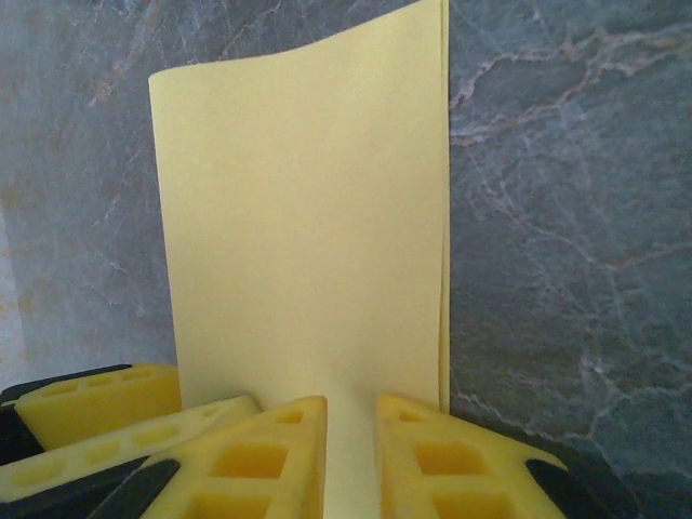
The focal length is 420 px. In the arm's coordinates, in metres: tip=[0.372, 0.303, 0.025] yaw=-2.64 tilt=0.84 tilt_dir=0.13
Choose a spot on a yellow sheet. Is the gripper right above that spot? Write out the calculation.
Yellow sheet: pixel (304, 157)
Spot straight below the gripper: (367, 406)
Offset right in the picture ≈ -0.019 m
Offset up in the picture ≈ 0.056 m
Picture right, in the arm's axes = (cos(yaw), sin(yaw)) = (cos(-2.64), sin(-2.64)) = (-0.877, -0.481)
Picture up, in the arm's axes = (-sin(yaw), cos(yaw)) = (0.481, -0.877)
Move = offset right × picture right + offset up × picture up = -0.019 × (-0.877, -0.481) + 0.056 × (0.481, -0.877) = (0.044, -0.040) m
Target = tip + move = (0.372, 0.303) + (0.044, -0.040) = (0.416, 0.263) m
Distance to move = √(0.044² + (-0.040)²) = 0.059 m
Lined up (within 0.02 m)? 0.059 ≥ 0.02, so no
